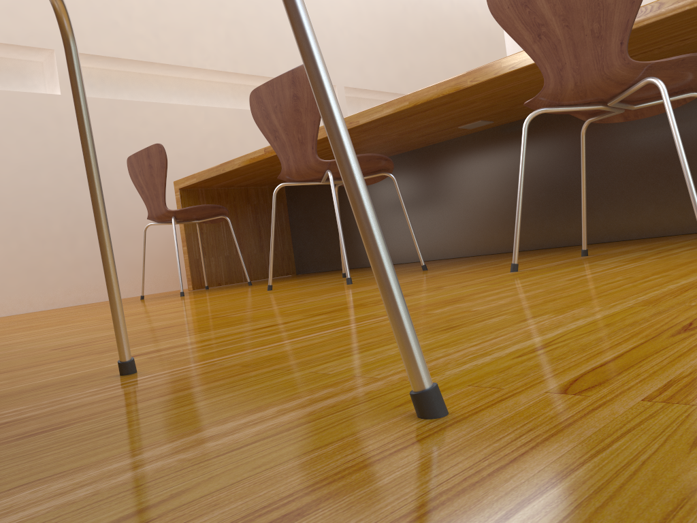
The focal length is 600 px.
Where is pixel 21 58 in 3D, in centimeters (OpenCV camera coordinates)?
(-191, -118, 352)

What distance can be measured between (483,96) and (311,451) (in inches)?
75.5

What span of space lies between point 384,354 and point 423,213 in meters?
2.50

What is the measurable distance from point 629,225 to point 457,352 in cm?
204

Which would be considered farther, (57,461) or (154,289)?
(154,289)

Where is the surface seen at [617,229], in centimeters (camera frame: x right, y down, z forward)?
(103, -12, 232)

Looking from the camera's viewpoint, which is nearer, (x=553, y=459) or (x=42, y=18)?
(x=553, y=459)

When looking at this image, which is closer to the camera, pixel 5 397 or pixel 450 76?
pixel 5 397

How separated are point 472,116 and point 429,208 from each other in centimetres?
69

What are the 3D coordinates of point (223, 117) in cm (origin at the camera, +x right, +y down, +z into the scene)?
(-87, -100, 419)

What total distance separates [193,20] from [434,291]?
3.59 m

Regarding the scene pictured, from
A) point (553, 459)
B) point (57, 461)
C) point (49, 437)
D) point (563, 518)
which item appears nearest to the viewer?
point (563, 518)

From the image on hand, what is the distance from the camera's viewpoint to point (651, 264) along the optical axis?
1.11 meters

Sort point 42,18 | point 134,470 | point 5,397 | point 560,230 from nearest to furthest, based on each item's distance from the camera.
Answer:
point 134,470, point 5,397, point 560,230, point 42,18

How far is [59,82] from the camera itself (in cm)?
346

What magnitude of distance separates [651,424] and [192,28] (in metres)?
4.32

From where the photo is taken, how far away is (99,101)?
3.61 metres

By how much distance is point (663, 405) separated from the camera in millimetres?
299

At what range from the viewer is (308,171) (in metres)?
1.97

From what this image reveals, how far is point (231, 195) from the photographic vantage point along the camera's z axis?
11.5ft

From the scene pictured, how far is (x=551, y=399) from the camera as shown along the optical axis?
336mm

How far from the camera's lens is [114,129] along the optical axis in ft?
12.0

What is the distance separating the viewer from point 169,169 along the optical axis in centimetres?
388
